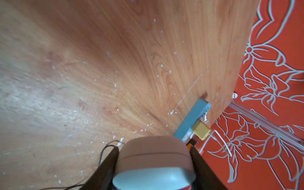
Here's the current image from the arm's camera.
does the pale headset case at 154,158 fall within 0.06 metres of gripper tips yes
